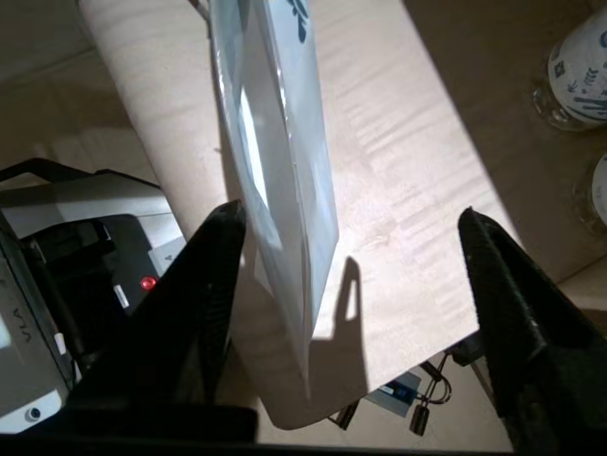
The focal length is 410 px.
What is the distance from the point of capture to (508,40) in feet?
0.994

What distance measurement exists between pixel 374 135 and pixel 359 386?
167mm

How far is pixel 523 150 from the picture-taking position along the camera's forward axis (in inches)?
11.58

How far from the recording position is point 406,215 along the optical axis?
0.907 feet

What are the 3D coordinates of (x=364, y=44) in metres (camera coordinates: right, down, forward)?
(0.044, -0.130, 0.286)

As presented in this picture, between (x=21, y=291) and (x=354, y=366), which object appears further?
(x=21, y=291)

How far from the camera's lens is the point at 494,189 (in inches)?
11.31

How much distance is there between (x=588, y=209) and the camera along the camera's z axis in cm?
27.9

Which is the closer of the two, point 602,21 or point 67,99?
point 602,21

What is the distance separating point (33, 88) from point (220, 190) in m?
1.032

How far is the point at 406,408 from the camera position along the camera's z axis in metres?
1.020

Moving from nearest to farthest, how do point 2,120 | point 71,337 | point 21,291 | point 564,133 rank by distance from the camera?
point 564,133 < point 21,291 < point 71,337 < point 2,120

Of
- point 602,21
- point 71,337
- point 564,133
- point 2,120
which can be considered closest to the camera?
point 602,21

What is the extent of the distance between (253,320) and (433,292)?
0.399 ft

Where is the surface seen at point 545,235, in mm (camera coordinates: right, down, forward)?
(177, 5, 288)

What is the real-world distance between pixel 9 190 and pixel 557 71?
2.820 ft

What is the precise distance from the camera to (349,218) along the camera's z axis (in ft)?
0.885

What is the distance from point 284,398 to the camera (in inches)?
10.09

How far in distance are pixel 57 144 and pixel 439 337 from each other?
3.442 feet

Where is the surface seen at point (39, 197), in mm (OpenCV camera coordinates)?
(-474, -55, 750)

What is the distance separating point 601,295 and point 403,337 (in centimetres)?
12.2

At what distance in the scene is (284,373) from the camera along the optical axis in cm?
25.7

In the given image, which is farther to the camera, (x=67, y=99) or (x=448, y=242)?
(x=67, y=99)
